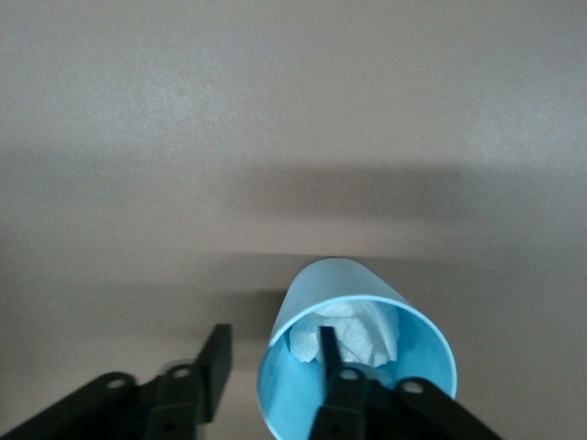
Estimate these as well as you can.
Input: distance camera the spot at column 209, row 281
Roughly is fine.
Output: 8 inches
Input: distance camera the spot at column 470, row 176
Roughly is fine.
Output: 8 inches
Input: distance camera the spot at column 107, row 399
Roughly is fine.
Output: 4 inches
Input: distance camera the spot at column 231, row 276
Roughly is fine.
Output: 8 inches
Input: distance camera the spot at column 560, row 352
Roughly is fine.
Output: 9 inches
